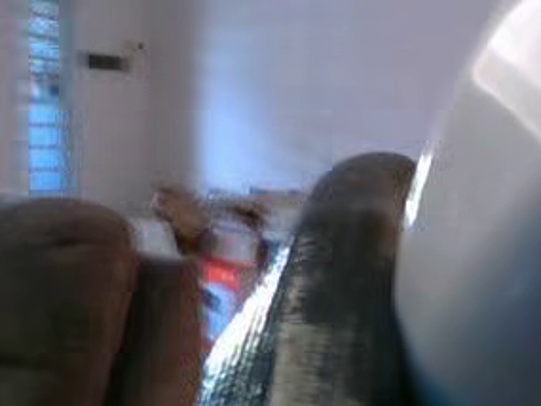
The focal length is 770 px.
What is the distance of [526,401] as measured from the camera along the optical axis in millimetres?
56

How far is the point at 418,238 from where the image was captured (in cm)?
5.9

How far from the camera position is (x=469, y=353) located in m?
0.056

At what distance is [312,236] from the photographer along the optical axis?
0.068 metres
